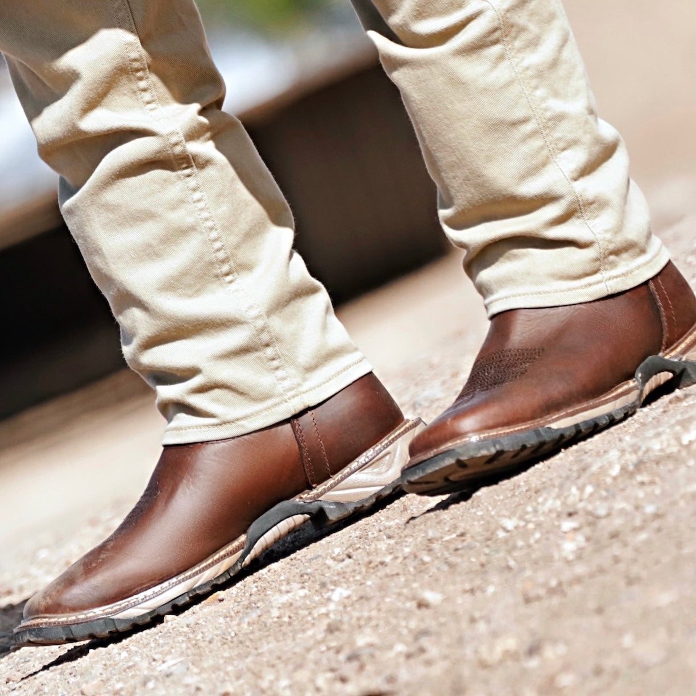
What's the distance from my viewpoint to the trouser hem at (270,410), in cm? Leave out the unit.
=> 98.0
